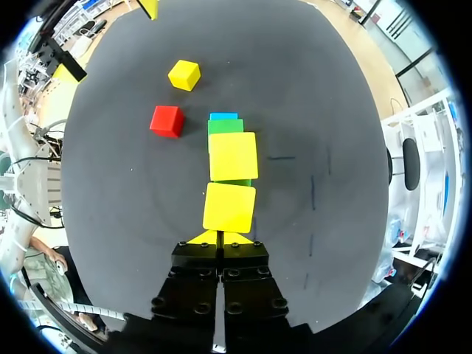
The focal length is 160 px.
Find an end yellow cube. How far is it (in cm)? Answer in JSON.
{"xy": [228, 208], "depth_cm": 9.3}
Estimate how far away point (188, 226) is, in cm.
18.0
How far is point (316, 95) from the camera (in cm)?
18.9
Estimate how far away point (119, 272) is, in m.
0.17
